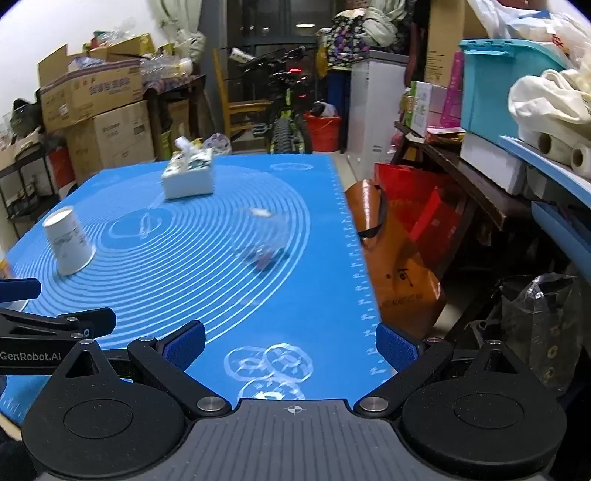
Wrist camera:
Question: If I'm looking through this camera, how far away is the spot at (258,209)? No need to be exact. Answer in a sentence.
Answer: The camera is separated from the spot at (258,209) by 43 centimetres.

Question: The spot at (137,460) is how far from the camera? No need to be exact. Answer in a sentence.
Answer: From the lens, the spot at (137,460) is about 3 centimetres away.

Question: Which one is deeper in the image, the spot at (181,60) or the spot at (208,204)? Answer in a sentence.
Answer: Out of the spot at (208,204) and the spot at (181,60), the one further from the camera is the spot at (181,60).

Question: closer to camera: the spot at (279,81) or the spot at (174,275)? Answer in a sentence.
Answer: Between the spot at (279,81) and the spot at (174,275), the one closer to the camera is the spot at (174,275).

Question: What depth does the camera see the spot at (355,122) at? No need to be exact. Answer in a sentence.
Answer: The spot at (355,122) has a depth from the camera of 166 centimetres.

